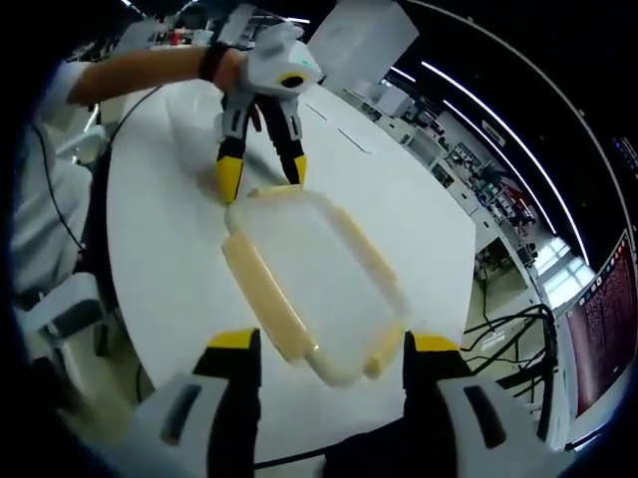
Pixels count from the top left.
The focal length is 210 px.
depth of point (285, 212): 9.1 in
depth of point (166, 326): 4.1 in
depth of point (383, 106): 86.7 in
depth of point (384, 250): 11.5 in
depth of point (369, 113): 102.2 in
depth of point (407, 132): 83.8 in
